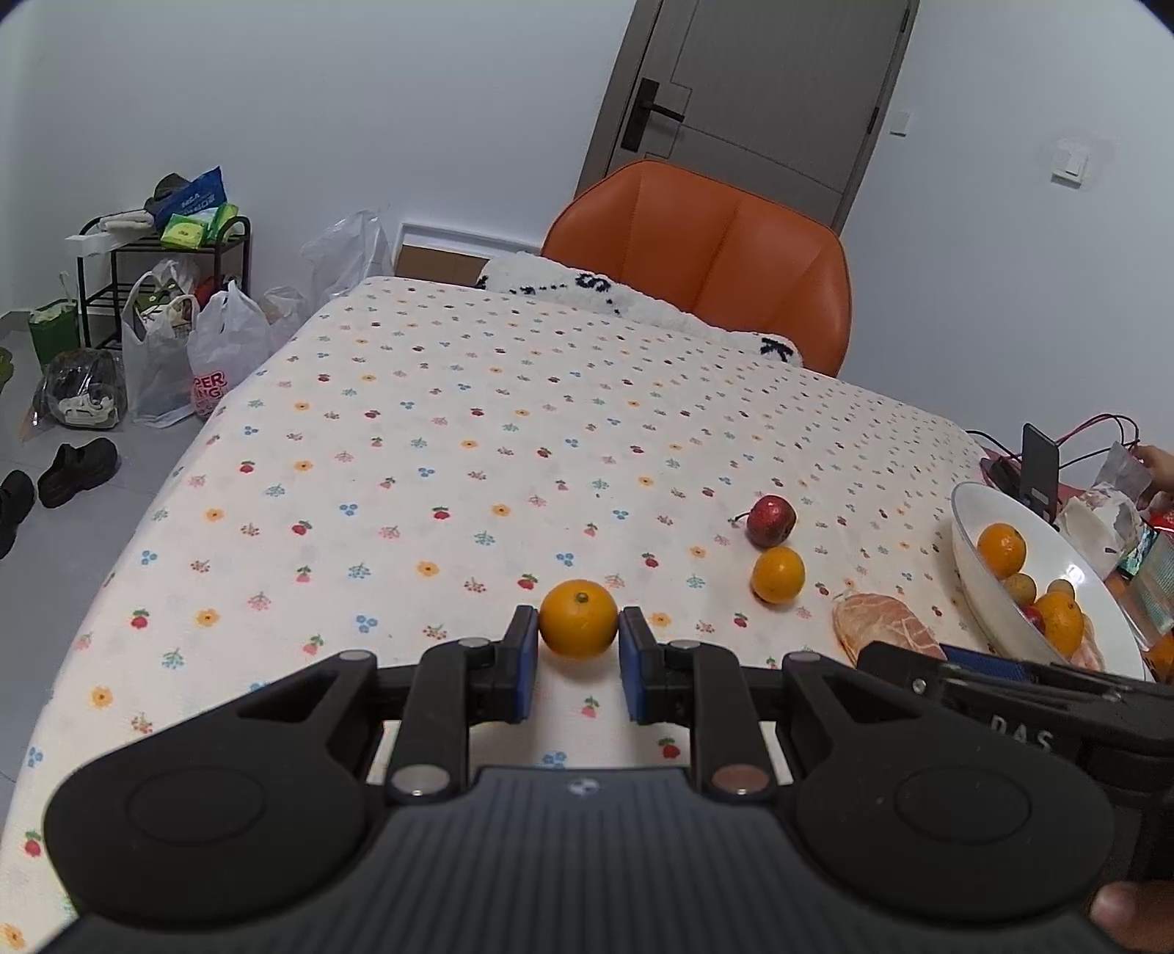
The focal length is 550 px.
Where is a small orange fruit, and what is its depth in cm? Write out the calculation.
Location: (776, 581)
Endpoints: (768, 603), (789, 547)
Size in the image = √((789 - 768)² + (603 - 547)²) = 60 px
Real size ≈ 2.6 cm
Depth = focal length · real size / size in the image = 550 · 2.6 / 60 = 23.8 cm
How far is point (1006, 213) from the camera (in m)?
0.909
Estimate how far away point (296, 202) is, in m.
1.370
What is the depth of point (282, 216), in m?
1.389
